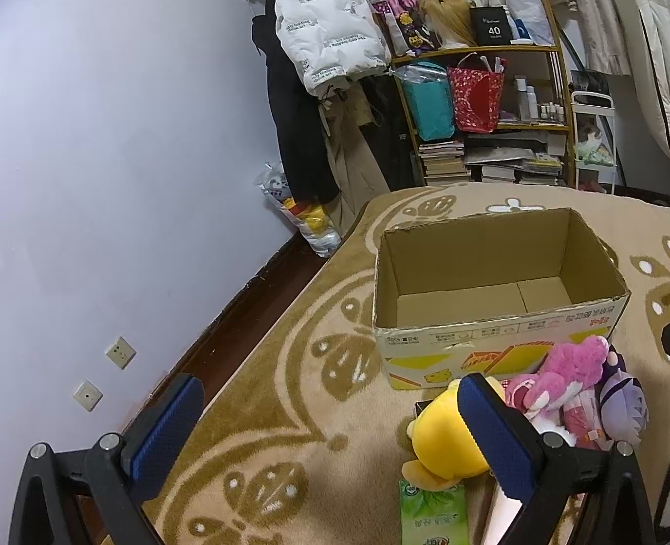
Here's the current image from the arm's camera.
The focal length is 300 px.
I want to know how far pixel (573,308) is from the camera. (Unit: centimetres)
Roughly 18.5 cm.

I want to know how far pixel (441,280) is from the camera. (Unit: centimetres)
Roughly 37.2 cm.

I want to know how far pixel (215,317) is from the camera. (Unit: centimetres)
Roughly 115.1 cm.

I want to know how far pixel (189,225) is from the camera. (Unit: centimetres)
Roughly 101.5 cm.

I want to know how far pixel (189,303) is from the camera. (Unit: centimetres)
Roughly 104.8 cm.

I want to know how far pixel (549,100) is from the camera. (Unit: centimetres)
Roughly 89.9 cm.

